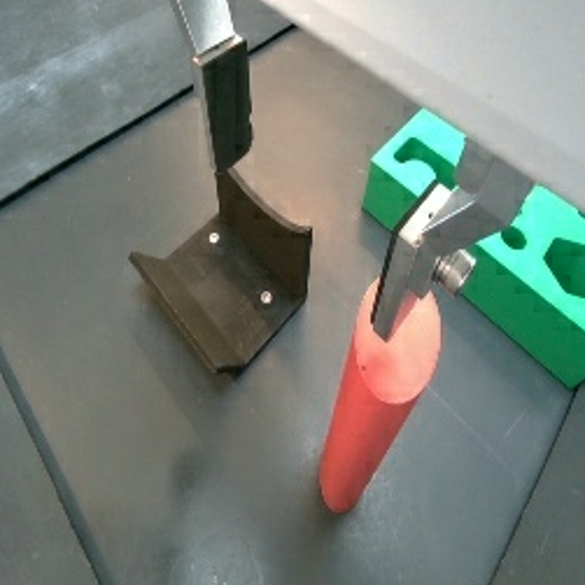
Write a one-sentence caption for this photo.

A robot gripper hovers over a workspace with several simple coloured parts on a dark surface.

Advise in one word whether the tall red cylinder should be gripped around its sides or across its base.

Sides

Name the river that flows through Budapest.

The Danube

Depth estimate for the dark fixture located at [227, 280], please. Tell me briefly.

34.3 centimetres, roughly.

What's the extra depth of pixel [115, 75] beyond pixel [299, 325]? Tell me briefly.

Pixel [115, 75] sits 10.5 centimetres further back.

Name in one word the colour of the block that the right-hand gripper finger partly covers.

Green

